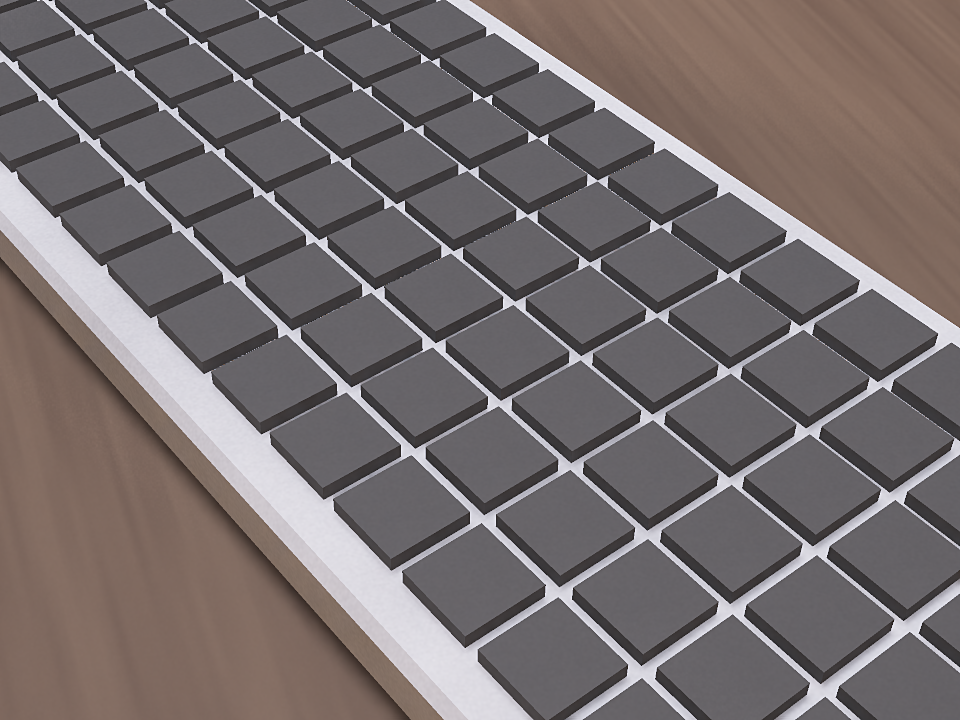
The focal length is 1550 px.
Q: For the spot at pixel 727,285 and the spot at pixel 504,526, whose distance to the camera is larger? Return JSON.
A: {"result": "spot at pixel 727,285"}
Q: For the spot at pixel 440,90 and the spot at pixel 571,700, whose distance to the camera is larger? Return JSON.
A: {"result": "spot at pixel 440,90"}
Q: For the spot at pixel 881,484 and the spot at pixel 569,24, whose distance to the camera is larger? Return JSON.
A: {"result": "spot at pixel 569,24"}
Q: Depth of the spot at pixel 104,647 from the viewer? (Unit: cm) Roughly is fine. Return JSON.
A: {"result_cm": 25}
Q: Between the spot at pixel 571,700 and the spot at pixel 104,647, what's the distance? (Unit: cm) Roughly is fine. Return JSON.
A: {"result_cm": 8}
